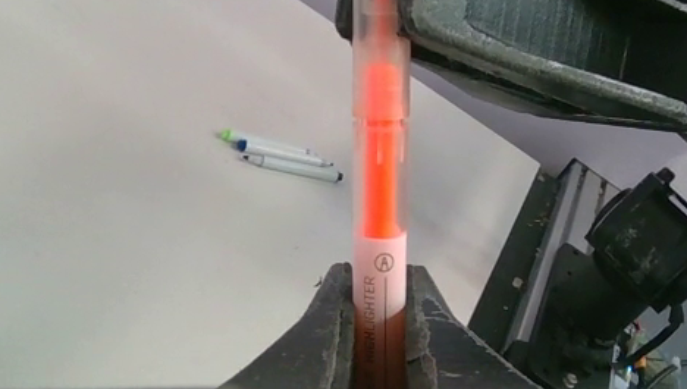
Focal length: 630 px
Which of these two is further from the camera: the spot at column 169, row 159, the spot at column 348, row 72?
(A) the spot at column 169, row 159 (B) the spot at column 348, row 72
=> (B)
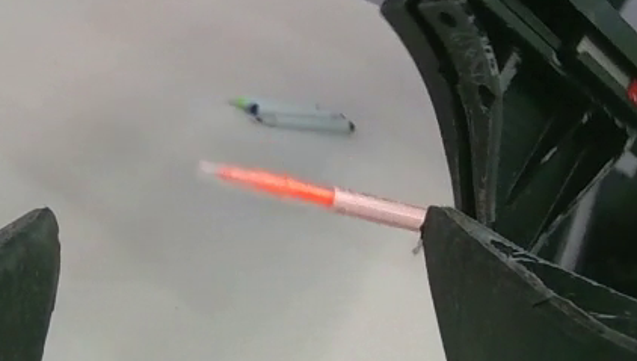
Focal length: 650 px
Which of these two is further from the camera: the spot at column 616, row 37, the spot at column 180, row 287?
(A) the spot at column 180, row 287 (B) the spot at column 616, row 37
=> (A)
